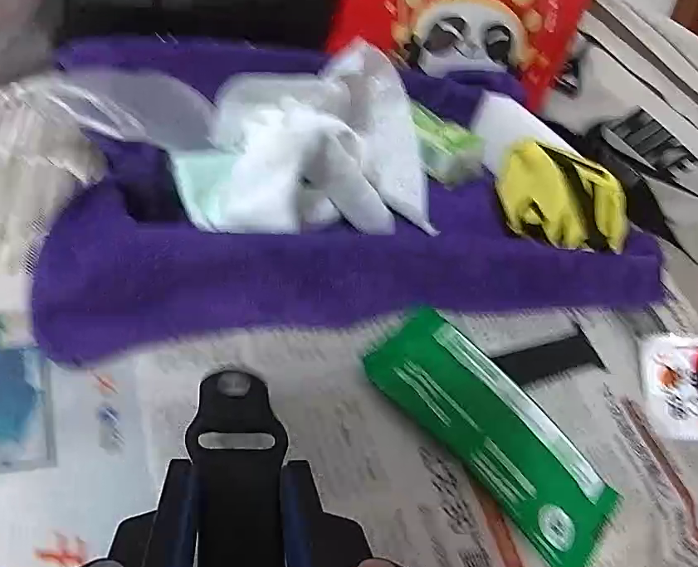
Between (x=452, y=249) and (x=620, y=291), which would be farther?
(x=620, y=291)

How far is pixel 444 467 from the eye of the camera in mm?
178

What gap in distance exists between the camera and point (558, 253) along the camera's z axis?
24.8cm

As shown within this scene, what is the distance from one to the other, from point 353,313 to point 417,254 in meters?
0.04

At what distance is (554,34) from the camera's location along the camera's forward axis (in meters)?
0.42

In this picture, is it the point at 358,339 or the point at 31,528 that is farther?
the point at 358,339

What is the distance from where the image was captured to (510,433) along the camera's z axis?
0.19 metres

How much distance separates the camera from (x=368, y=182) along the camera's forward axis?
0.25 meters

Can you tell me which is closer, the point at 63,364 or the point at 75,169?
the point at 63,364

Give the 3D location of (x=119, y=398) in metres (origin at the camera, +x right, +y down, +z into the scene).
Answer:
(-0.075, 0.038, 0.153)

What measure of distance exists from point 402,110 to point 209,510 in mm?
224

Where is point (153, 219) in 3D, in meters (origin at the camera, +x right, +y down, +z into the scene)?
(-0.069, -0.024, 0.172)

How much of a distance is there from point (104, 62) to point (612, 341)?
339mm

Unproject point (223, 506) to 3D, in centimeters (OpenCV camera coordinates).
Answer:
(-2.9, 5.3, 11.0)

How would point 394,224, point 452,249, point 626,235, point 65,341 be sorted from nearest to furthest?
point 65,341 < point 452,249 < point 394,224 < point 626,235

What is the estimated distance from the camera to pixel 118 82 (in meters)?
0.23

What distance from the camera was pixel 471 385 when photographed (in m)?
0.20

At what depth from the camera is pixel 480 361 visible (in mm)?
215

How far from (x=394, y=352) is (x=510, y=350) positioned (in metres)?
0.07

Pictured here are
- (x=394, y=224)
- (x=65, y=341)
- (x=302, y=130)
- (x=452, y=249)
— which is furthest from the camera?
(x=394, y=224)

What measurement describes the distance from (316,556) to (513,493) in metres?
0.12

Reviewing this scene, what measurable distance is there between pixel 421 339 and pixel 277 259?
7.1 centimetres

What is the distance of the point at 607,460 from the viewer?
0.684ft
